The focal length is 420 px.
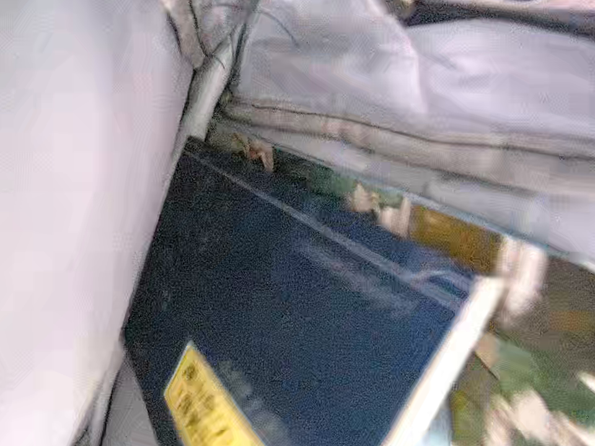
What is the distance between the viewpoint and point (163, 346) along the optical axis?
20.0 cm

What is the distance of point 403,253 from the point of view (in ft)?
0.453

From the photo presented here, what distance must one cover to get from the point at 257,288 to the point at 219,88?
0.111 metres

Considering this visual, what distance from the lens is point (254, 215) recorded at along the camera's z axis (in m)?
0.183

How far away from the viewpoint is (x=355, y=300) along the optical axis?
14.4cm

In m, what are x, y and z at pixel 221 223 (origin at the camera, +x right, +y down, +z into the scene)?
(-0.037, 0.000, 0.196)

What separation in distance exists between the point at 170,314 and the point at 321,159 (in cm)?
10.4

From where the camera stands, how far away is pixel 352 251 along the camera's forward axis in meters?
0.149

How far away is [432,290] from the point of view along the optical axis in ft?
0.429

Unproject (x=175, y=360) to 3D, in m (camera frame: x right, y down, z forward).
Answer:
(-0.060, 0.063, 0.192)

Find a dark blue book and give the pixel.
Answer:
[280,312]

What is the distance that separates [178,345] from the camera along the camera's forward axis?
192 mm

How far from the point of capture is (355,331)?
141 millimetres

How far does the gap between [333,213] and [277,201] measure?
0.028m
